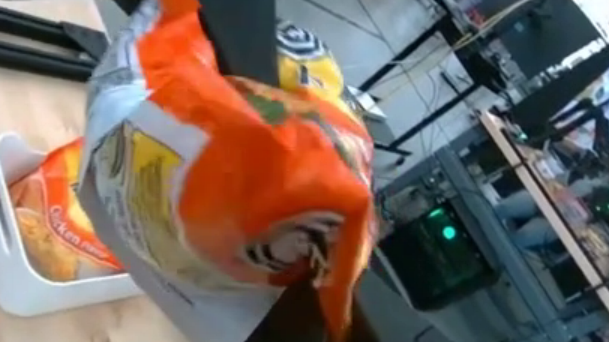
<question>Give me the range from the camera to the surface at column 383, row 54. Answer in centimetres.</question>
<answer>429.9 centimetres</answer>
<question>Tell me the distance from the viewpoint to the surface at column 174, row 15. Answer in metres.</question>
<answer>0.116 metres</answer>
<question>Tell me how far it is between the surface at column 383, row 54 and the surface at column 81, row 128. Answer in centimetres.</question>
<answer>397.1 centimetres</answer>
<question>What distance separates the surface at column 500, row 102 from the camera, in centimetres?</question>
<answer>317.0 centimetres</answer>
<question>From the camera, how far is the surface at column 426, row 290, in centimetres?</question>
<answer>290.0 centimetres</answer>
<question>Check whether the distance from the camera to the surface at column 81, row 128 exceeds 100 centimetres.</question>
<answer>No</answer>
